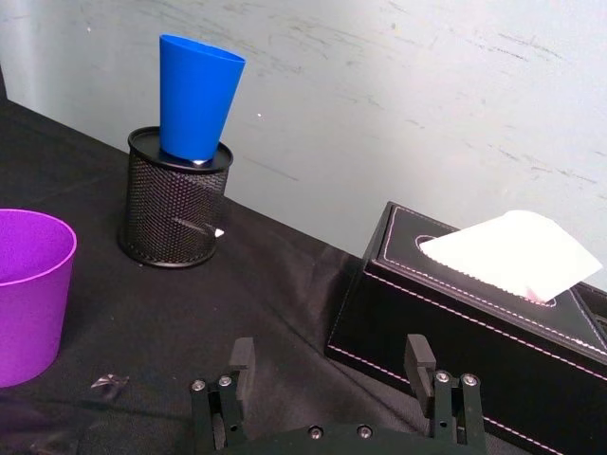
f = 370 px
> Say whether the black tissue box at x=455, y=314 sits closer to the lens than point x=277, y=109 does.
Yes.
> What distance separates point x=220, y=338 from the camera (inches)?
10.7 inches.
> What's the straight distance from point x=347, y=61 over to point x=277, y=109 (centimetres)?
15.0 centimetres.
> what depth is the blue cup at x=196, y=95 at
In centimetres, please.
26.6 centimetres.
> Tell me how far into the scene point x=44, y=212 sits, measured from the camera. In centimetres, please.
33.6 centimetres.
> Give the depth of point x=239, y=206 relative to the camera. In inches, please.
17.9 inches.
